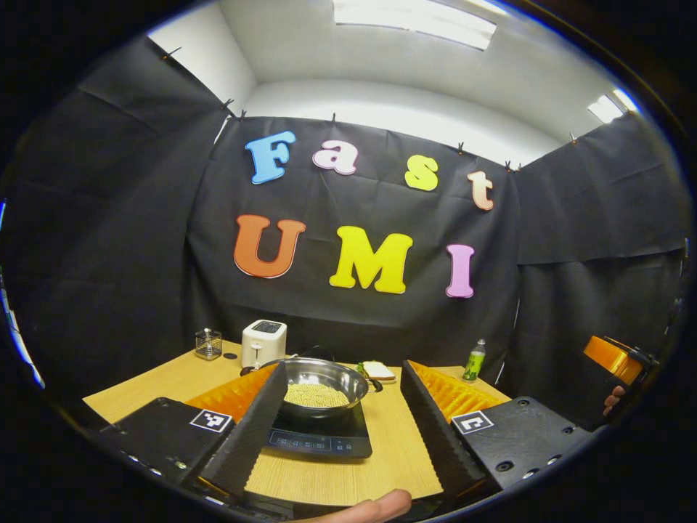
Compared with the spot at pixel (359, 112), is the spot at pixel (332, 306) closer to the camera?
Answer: yes
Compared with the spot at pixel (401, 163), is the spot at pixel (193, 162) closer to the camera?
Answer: yes
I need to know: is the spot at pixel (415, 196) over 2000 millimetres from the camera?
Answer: no
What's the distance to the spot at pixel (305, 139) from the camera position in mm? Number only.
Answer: 1050
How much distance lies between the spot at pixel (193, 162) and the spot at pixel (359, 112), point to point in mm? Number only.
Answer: 1229
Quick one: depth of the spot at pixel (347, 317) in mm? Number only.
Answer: 954
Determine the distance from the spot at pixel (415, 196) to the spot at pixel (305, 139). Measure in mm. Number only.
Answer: 664
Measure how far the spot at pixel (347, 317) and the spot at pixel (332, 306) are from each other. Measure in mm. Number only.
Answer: 86
